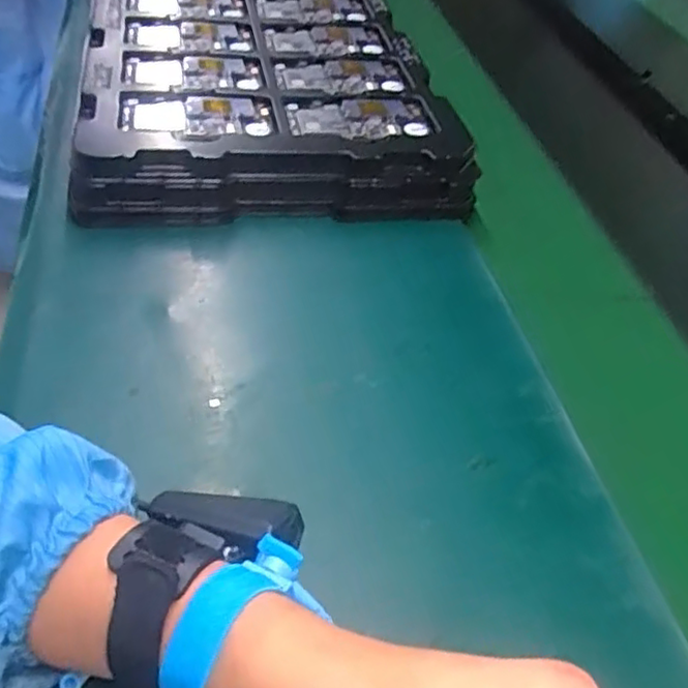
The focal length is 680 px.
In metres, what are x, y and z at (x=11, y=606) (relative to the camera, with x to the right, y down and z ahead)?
(-0.133, 0.105, 0.271)

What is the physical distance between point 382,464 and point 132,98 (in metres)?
0.376

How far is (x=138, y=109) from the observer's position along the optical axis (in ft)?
1.831

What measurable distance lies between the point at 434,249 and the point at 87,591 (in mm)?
351

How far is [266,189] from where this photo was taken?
1.762 feet

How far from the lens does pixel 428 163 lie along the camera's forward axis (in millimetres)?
567

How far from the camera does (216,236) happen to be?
1.712ft

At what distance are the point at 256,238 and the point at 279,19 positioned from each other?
35.2cm

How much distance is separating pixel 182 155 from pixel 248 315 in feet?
0.466

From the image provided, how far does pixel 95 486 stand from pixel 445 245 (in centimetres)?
32.4

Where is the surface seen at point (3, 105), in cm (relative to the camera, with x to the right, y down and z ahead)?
(-48.5, -34.1, 92.0)

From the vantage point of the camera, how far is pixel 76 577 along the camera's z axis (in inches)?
10.43

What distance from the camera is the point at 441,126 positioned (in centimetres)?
60.3

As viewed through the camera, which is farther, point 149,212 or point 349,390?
point 149,212

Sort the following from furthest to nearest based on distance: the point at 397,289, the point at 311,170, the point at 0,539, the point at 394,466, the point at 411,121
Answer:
the point at 411,121 → the point at 311,170 → the point at 397,289 → the point at 394,466 → the point at 0,539

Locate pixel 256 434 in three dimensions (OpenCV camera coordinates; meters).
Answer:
(-0.054, 0.055, 0.418)

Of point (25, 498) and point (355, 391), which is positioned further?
point (355, 391)

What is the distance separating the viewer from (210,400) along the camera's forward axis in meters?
0.421

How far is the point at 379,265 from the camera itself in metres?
0.518

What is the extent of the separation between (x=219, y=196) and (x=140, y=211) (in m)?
0.063

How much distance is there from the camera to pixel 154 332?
0.445 m

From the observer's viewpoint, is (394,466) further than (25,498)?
Yes

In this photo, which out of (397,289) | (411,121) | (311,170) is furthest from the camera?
(411,121)
